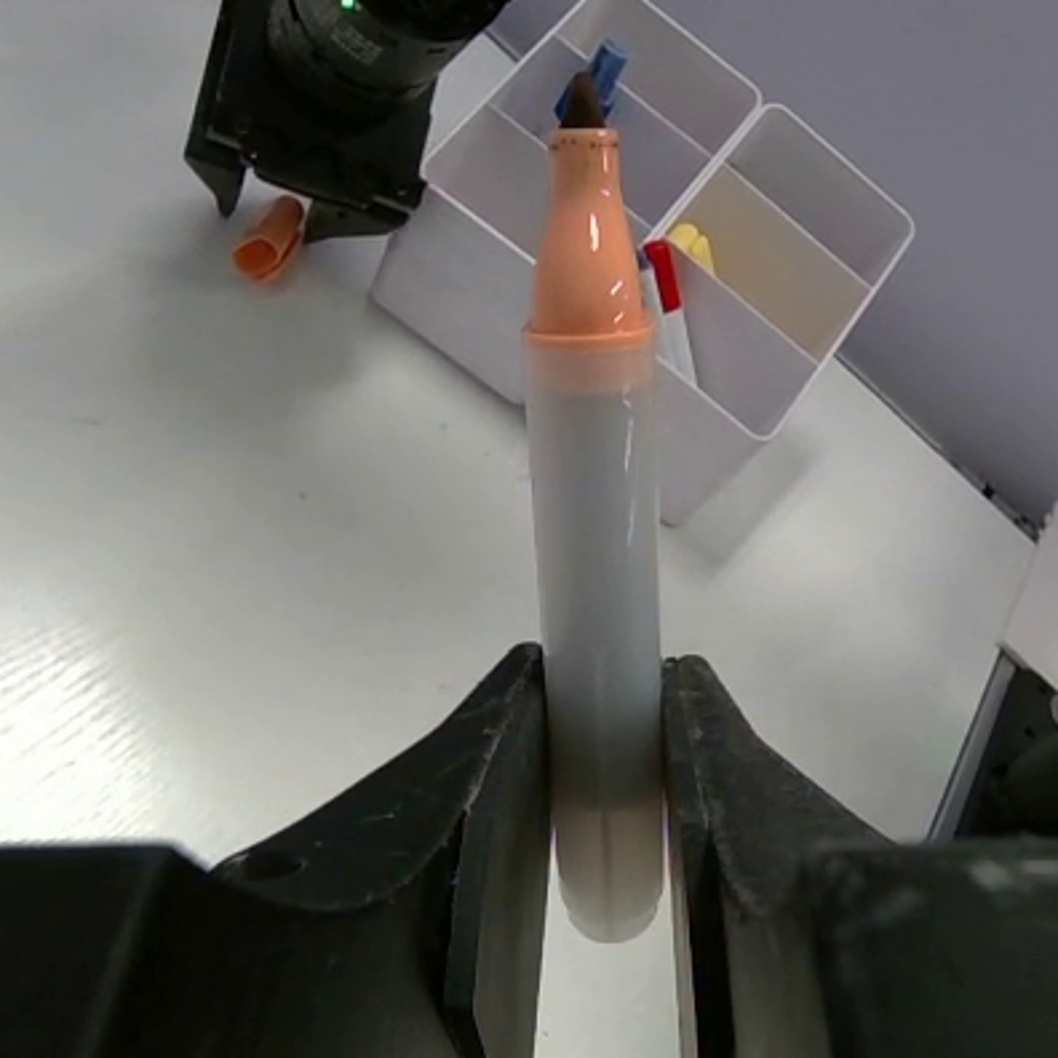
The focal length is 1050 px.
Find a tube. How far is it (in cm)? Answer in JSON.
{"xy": [586, 335], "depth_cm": 10.8}
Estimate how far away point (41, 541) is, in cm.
32.5
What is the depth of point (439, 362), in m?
0.472
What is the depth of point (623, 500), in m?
0.115
